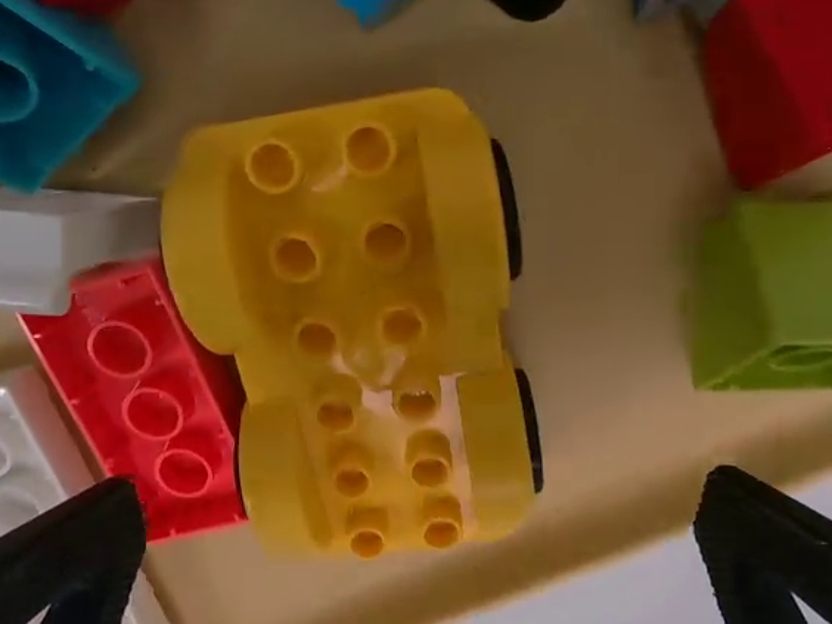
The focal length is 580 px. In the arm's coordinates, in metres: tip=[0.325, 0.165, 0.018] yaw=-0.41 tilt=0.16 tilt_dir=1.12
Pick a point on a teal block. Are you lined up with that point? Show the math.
Teal block: at (0, 77)
Going straight down, the gripper lands at: (420, 441)
Offset right in the image ≈ -0.072 m
Offset up in the image ≈ 0.069 m
Image right, in the arm's axes = (cos(yaw), sin(yaw)) = (cos(-0.41), sin(-0.41)) = (0.917, -0.399)
Image up, in the arm's axes = (-sin(yaw), cos(yaw)) = (0.399, 0.917)
Move = offset right × image right + offset up × image up = -0.072 × (0.917, -0.399) + 0.069 × (0.399, 0.917) = (-0.038, 0.092) m
New position = tip + move = (0.325, 0.165) + (-0.038, 0.092) = (0.287, 0.257) m
Length of the move = √((-0.038)² + 0.092²) = 0.100 m
Lined up (within 0.02 m)? 0.100 ≥ 0.02, so no
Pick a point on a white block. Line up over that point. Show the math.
White block: at (0, 446)
Going straight down, the gripper lands at: (420, 441)
Offset right in the image ≈ -0.093 m
Offset up in the image ≈ -0.008 m
Image right, in the arm's axes = (cos(yaw), sin(yaw)) = (cos(-0.41), sin(-0.41)) = (0.917, -0.399)
Image up, in the arm's axes = (-sin(yaw), cos(yaw)) = (0.399, 0.917)
Move = offset right × image right + offset up × image up = -0.093 × (0.917, -0.399) + (-0.008) × (0.399, 0.917) = (-0.088, 0.030) m
New position = tip + move = (0.325, 0.165) + (-0.088, 0.030) = (0.237, 0.195) m
Length of the move = √((-0.088)² + 0.030²) = 0.093 m
Lined up before the move (within 0.02 m)? 0.093 ≥ 0.02, so no
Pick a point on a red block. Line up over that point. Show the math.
Red block: at (148, 396)
Going straight down, the gripper lands at: (420, 441)
Offset right in the image ≈ -0.059 m
Offset up in the image ≈ 0.004 m
Image right, in the arm's axes = (cos(yaw), sin(yaw)) = (cos(-0.41), sin(-0.41)) = (0.917, -0.399)
Image up, in the arm's axes = (-sin(yaw), cos(yaw)) = (0.399, 0.917)
Move = offset right × image right + offset up × image up = -0.059 × (0.917, -0.399) + 0.004 × (0.399, 0.917) = (-0.053, 0.027) m
New position = tip + move = (0.325, 0.165) + (-0.053, 0.027) = (0.272, 0.192) m
Length of the move = √((-0.053)² + 0.027²) = 0.059 m
Lined up before the move (within 0.02 m)? 0.059 ≥ 0.02, so no
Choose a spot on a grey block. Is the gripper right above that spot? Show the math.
Grey block: at (44, 250)
Going straight down, the gripper lands at: (420, 441)
Offset right in the image ≈ -0.057 m
Offset up in the image ≈ 0.043 m
Image right, in the arm's axes = (cos(yaw), sin(yaw)) = (cos(-0.41), sin(-0.41)) = (0.917, -0.399)
Image up, in the arm's axes = (-sin(yaw), cos(yaw)) = (0.399, 0.917)
Move = offset right × image right + offset up × image up = -0.057 × (0.917, -0.399) + 0.043 × (0.399, 0.917) = (-0.035, 0.062) m
New position = tip + move = (0.325, 0.165) + (-0.035, 0.062) = (0.290, 0.227) m
Length of the move = √((-0.035)² + 0.062²) = 0.071 m
Lined up (within 0.02 m)? 0.071 ≥ 0.02, so no
